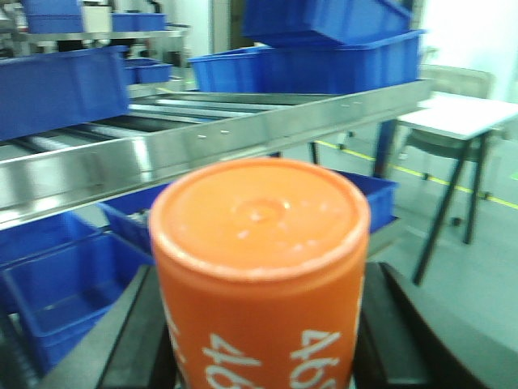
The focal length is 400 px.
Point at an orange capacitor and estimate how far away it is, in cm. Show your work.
Pixel: (259, 244)
Opposite edges: (158, 273), (364, 273)
Size in pixels = 364 - 158 = 206 px
Actual size ~ 4.1 cm
Distance = focal length * actual size / size in pixels = 400 * 4.1 / 206 = 8.0 cm
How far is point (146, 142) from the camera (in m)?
0.760
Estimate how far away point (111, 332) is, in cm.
8.6
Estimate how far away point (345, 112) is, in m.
1.052
